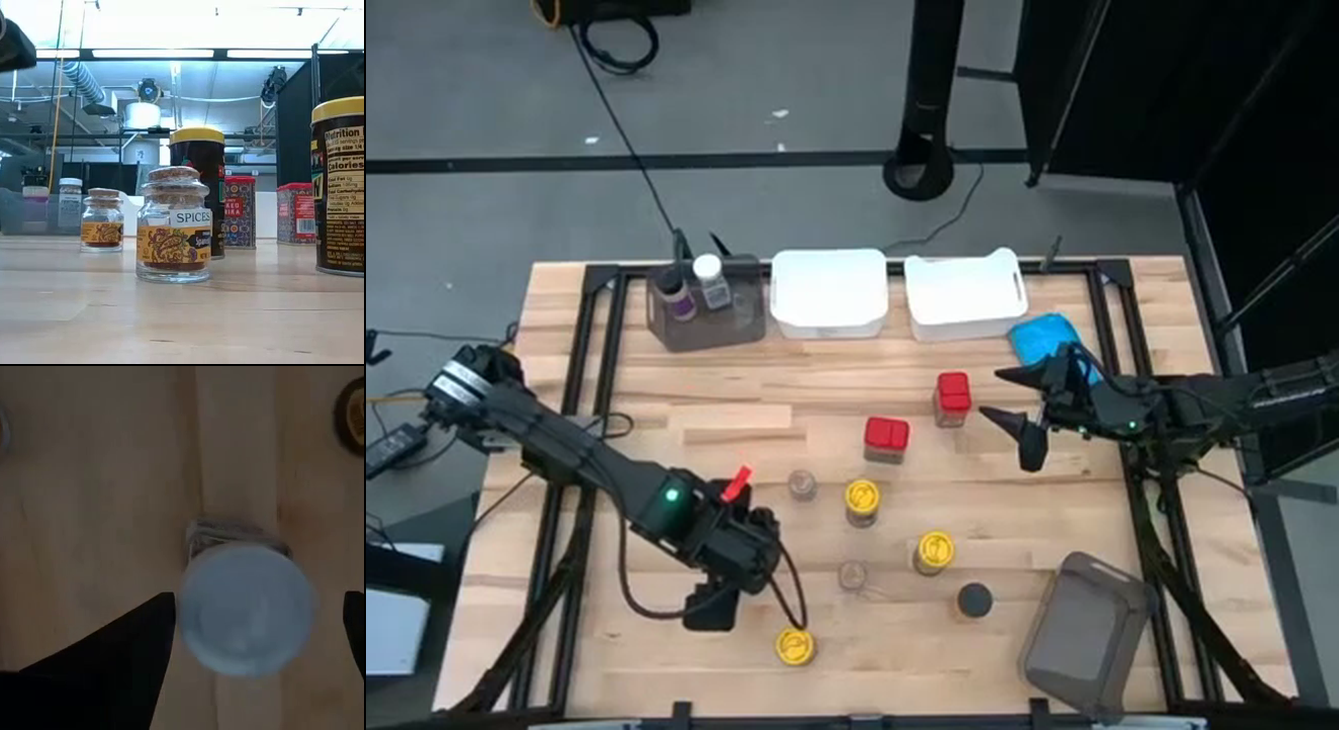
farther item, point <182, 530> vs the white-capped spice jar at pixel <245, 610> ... Point <182, 530>.
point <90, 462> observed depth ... 20.4 cm.
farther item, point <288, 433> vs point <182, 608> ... Point <288, 433>.
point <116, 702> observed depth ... 6.8 cm.
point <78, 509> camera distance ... 21.0 cm.
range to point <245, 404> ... 19.5 cm.
